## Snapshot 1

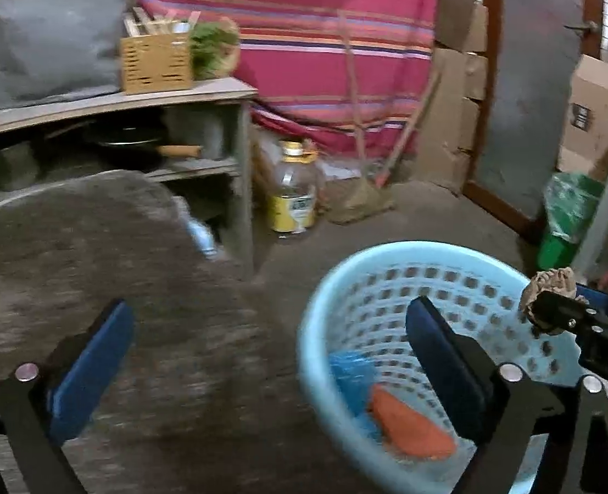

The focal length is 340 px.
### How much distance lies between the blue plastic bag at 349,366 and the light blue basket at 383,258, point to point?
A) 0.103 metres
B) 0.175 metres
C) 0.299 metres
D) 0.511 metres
A) 0.103 metres

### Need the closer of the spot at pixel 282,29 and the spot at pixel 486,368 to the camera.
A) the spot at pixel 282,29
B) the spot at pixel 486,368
B) the spot at pixel 486,368

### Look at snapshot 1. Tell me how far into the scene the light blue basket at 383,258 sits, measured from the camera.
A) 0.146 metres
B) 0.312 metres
B) 0.312 metres

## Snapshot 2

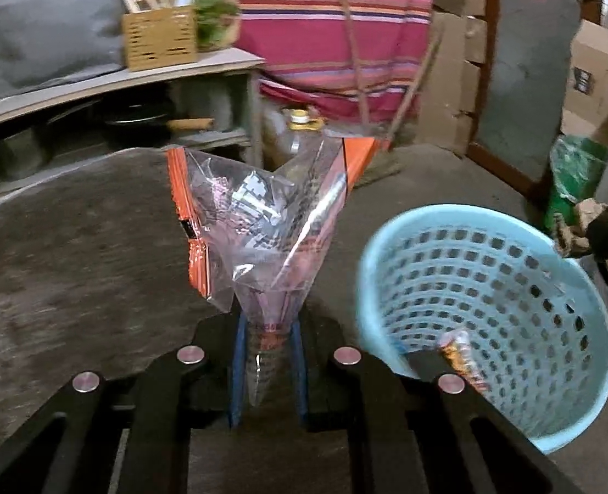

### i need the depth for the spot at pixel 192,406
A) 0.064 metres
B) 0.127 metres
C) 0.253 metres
A) 0.064 metres

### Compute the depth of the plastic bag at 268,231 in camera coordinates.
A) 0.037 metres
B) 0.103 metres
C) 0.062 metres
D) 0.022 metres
B) 0.103 metres

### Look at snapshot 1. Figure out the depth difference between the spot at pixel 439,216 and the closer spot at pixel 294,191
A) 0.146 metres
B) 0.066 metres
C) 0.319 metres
C) 0.319 metres

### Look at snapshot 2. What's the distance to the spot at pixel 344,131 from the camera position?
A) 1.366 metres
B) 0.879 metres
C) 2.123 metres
A) 1.366 metres

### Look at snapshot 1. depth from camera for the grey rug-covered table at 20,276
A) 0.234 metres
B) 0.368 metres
A) 0.234 metres

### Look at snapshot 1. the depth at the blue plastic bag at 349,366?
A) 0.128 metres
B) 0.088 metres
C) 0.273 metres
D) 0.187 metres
C) 0.273 metres

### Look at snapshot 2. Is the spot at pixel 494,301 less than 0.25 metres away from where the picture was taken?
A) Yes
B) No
B) No

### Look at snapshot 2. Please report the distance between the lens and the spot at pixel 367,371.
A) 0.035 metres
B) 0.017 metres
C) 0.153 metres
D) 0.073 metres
D) 0.073 metres

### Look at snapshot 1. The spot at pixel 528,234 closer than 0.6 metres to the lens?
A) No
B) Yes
A) No

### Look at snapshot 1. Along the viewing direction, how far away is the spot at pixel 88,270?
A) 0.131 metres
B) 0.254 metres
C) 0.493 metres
B) 0.254 metres

